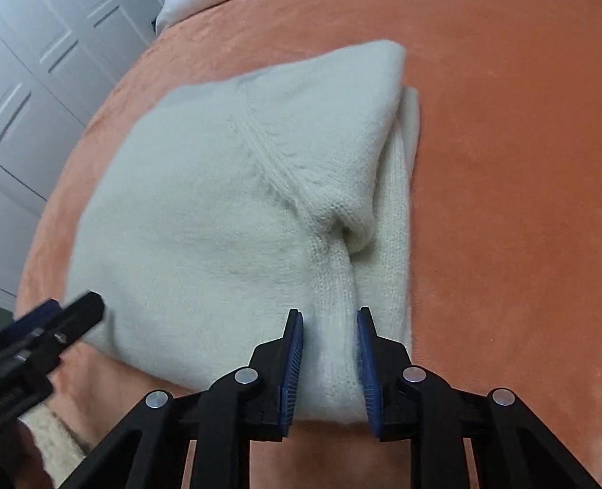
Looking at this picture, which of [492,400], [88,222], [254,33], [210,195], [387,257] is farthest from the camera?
[254,33]

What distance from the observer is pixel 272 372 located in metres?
0.085

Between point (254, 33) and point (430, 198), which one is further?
point (254, 33)

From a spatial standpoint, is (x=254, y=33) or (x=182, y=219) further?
(x=254, y=33)

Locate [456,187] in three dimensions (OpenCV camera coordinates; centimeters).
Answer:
(10.1, -3.7, 17.0)

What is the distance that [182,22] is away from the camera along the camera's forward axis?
693mm

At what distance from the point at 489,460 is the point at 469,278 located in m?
0.114

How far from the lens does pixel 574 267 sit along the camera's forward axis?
0.120 meters

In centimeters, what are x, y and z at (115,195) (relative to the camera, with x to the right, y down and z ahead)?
(-15.0, -3.8, 19.9)

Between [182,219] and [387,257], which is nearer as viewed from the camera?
[387,257]

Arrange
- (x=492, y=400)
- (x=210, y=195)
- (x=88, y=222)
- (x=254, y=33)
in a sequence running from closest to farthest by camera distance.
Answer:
(x=492, y=400) < (x=210, y=195) < (x=88, y=222) < (x=254, y=33)

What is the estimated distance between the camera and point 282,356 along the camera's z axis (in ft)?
0.301

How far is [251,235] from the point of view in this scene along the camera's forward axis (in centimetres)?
14.6

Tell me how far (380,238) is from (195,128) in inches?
6.30

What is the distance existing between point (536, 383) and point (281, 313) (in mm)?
141

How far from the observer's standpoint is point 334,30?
12.64 inches

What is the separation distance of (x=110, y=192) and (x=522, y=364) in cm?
31.0

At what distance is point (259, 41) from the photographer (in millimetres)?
377

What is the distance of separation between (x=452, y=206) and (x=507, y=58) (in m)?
0.216

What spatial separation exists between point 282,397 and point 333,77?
19.0 cm

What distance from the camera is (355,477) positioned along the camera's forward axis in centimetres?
11.8

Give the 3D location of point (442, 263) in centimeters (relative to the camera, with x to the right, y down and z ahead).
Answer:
(8.0, 1.1, 15.4)

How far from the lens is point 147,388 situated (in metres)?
0.190
